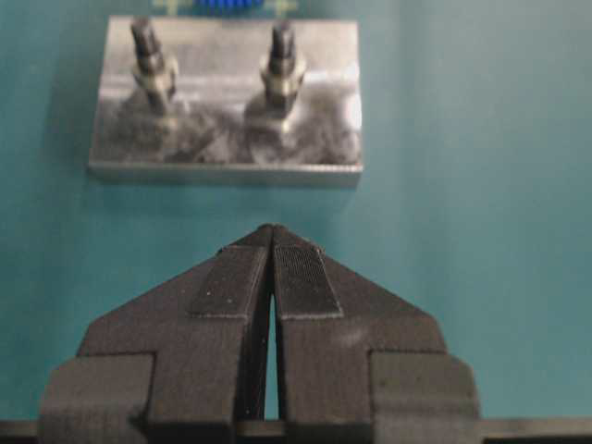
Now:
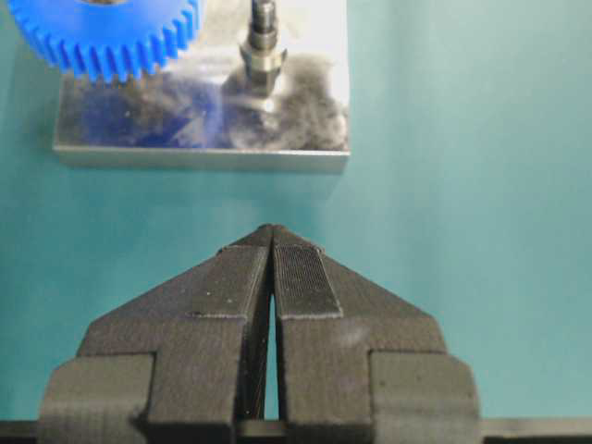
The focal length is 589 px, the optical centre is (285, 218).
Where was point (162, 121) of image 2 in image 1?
[189, 140]
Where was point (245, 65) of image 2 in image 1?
[265, 89]
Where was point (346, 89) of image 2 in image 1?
[358, 111]
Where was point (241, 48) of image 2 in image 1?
[262, 73]
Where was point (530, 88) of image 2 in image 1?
[530, 111]
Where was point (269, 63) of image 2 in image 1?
[287, 86]
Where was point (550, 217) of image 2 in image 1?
[552, 230]
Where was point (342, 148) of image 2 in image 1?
[356, 163]
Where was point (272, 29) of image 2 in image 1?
[290, 55]
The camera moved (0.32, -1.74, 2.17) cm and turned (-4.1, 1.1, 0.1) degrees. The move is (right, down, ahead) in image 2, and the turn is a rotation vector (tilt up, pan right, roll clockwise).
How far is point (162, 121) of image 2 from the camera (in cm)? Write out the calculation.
In image 1: (189, 140)
Lens distortion: small
With the camera's turn undone = (189, 140) rotated by (4.1, -1.1, -0.1) degrees = (176, 96)
Parallax in y = 96 − 121 = -25 px
Pixels from centre = 96 − 218 = -122 px
Depth = (focal length × move down − pixels from centre × move ahead) / parallax = (589 × (-1.74) − (-122) × 2.17) / (-25) = (-1024.86 − (-264.74)) / (-25) = -760.12 / (-25) = 30.4 cm
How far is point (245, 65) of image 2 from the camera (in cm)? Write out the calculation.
In image 1: (265, 89)
Lens distortion: small
With the camera's turn undone = (265, 89) rotated by (4.1, -1.1, -0.1) degrees = (253, 44)
Parallax in y = 44 − 65 = -21 px
Pixels from centre = 44 − 218 = -174 px
Depth = (focal length × move down − pixels from centre × move ahead) / parallax = (589 × (-1.74) − (-174) × 2.17) / (-21) = (-1024.86 − (-377.58)) / (-21) = -647.28 / (-21) = 30.8 cm
